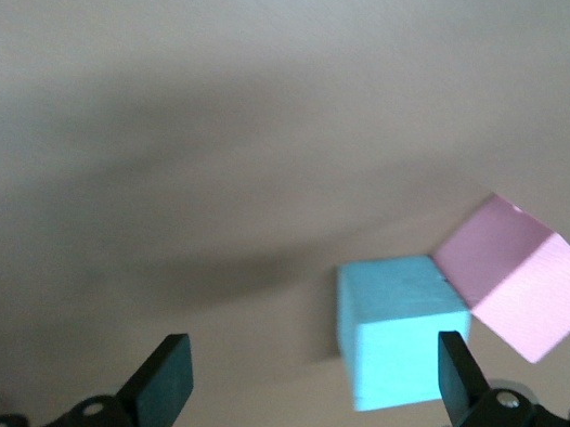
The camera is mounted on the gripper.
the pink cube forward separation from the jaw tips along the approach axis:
0.049 m.
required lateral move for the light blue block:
Right.
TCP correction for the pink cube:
Right: 0.101 m, up: 0.007 m.
